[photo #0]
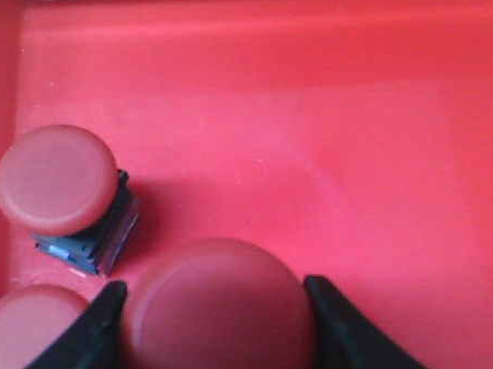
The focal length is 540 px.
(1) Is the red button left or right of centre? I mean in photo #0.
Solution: left
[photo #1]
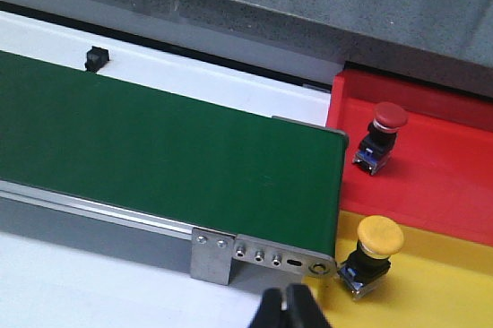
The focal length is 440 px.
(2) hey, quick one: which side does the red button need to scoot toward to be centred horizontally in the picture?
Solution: left
